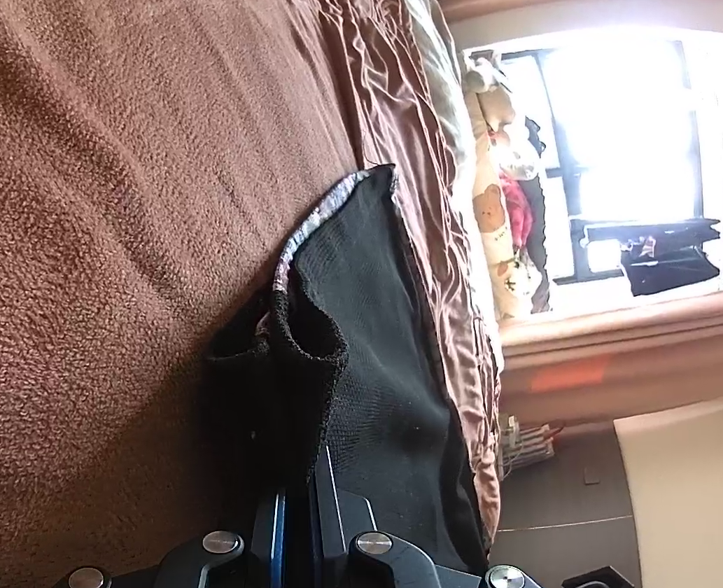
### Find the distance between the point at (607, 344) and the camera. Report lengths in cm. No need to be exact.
Approximately 177 cm

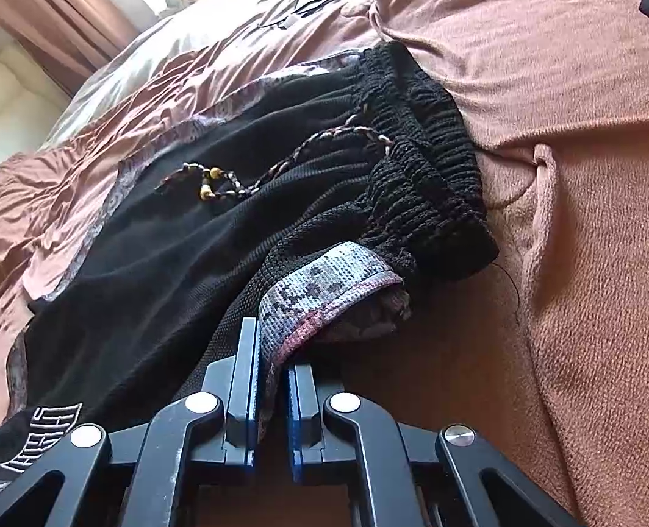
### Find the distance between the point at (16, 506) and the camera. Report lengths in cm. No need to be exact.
Approximately 4 cm

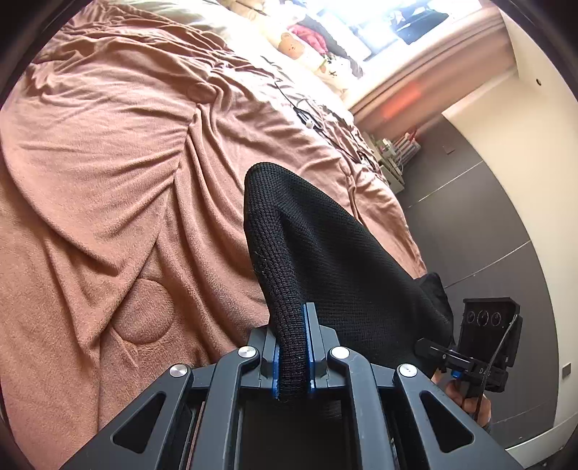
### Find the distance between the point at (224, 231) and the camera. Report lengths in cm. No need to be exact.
Approximately 22 cm

